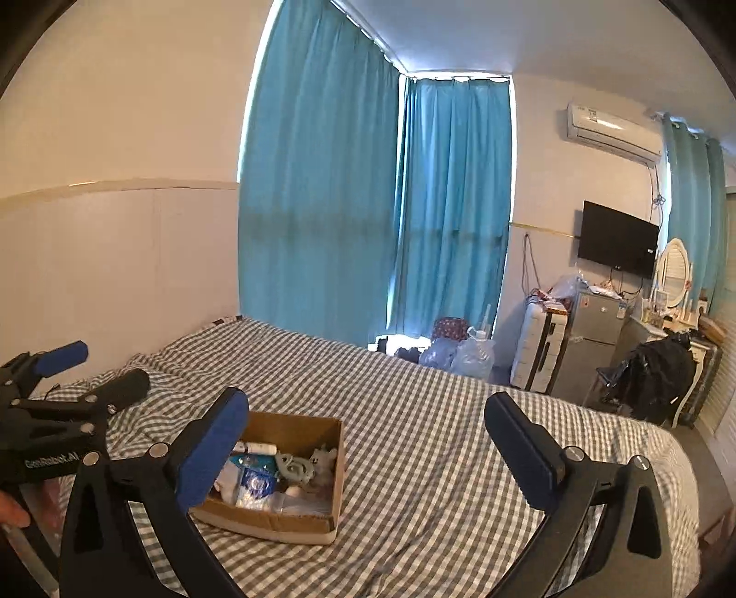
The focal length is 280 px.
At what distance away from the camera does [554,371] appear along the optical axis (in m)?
1.569

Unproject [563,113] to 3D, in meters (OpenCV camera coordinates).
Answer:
(1.506, -1.505, 1.401)

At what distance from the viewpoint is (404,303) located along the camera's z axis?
2.443 meters

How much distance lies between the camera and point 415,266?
91.54 inches

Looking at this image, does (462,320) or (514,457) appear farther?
(462,320)

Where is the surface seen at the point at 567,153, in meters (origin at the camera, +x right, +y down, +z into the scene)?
(1.490, -1.164, 1.498)

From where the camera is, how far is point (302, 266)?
53.30 inches

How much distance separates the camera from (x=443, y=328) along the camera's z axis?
87.49 inches

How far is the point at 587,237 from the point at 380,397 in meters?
1.913

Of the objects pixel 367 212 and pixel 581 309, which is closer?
pixel 581 309

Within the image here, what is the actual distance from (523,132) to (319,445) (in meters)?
2.370

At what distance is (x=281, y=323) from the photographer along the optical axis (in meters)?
1.311

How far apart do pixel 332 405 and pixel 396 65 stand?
8.188 feet

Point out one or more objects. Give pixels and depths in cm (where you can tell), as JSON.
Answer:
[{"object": "box", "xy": [294, 520], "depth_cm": 24.9}, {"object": "mirror", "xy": [674, 275]}, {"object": "suitcase", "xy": [538, 349], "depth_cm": 155.8}, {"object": "small fridge", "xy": [593, 340], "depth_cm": 139.4}, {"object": "wall TV", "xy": [617, 245]}]

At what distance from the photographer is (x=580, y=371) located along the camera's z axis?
1.463 m

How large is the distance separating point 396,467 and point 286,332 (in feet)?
1.928

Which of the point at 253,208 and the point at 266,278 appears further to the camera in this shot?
the point at 266,278

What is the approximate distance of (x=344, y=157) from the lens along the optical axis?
1447 mm
